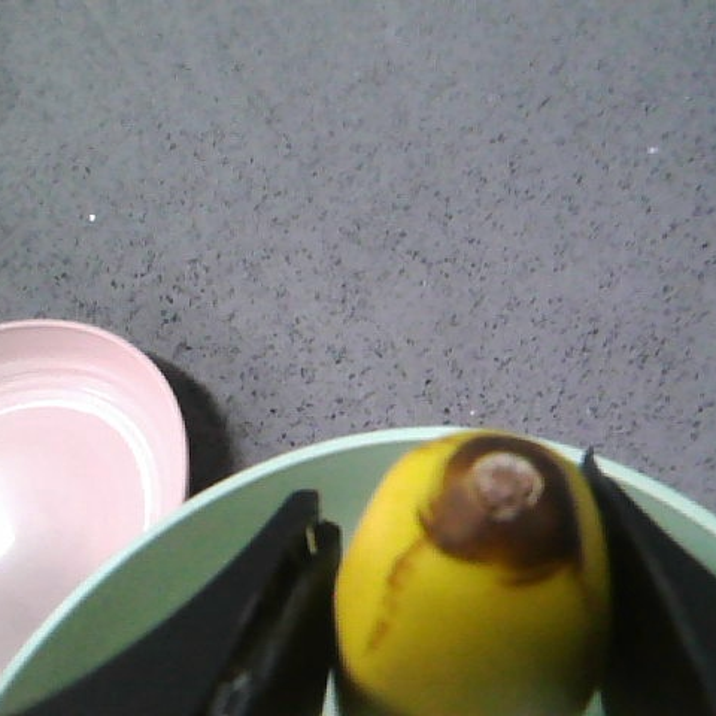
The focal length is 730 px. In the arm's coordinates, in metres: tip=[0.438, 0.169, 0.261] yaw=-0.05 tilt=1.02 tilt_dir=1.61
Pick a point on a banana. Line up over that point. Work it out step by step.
Banana: at (467, 642)
Spot straight below the gripper: (458, 542)
Error right in the image ≈ 0.005 m
Error up in the image ≈ -0.023 m
Image right, in the arm's axes = (cos(yaw), sin(yaw)) = (cos(-0.05), sin(-0.05)) = (0.999, -0.050)
Image up, in the arm's axes = (-sin(yaw), cos(yaw)) = (0.050, 0.999)
Move = error right · image right + error up · image up = 0.005 · (0.999, -0.050) + (-0.023) · (0.050, 0.999) = (0.004, -0.023) m
Goal = tip + move = (0.438, 0.169) + (0.004, -0.023) = (0.442, 0.146) m
Distance to move = √(0.004² + (-0.023)²) = 0.023 m
Lined up to begin with (within 0.02 m)? 0.023 ≥ 0.02, so no
